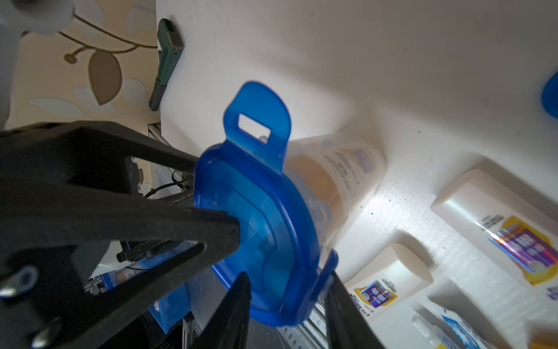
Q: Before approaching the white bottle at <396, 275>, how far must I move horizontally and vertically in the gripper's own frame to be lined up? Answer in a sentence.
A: The sideways and vertical offset from the gripper's axis to the white bottle at <396, 275> is 98 mm right and 66 mm down.
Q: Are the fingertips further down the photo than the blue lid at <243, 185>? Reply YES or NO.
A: YES.
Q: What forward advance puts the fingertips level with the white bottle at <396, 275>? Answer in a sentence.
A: The axial distance from the jaws to the white bottle at <396, 275> is 54 mm.
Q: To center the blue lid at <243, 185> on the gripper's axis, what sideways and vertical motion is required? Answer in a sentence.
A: The in-plane displacement from the gripper axis to the blue lid at <243, 185> amounts to 18 mm left and 44 mm up.
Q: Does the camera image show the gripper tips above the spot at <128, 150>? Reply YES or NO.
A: NO.
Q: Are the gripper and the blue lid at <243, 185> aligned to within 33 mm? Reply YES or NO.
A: NO
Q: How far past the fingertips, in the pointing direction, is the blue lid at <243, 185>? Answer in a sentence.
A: Depth-wise, along the approach, the blue lid at <243, 185> lies in front of the fingers by 11 mm.
